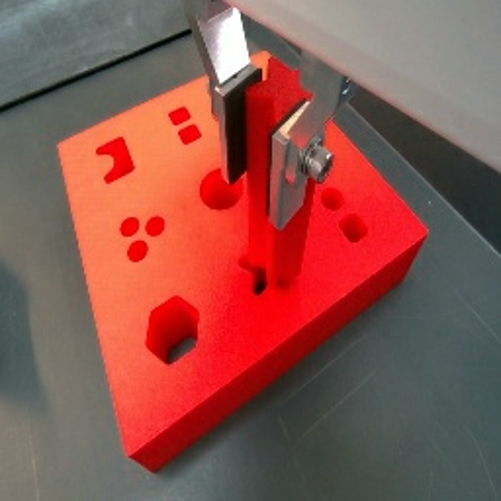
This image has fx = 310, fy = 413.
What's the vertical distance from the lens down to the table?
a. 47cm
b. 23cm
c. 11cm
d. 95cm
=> b.
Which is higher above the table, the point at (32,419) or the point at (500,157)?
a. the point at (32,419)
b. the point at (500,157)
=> b.
